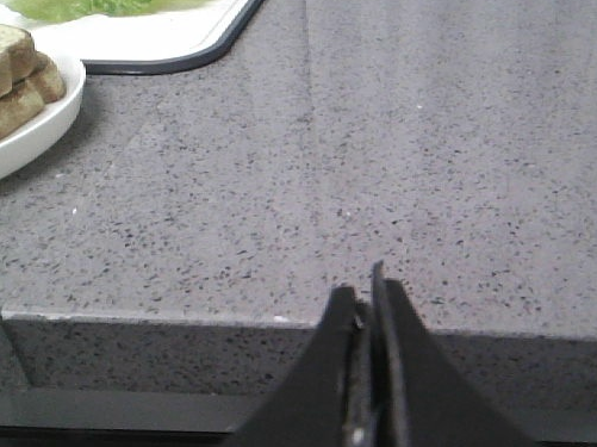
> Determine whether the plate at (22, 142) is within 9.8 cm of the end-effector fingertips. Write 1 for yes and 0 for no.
0
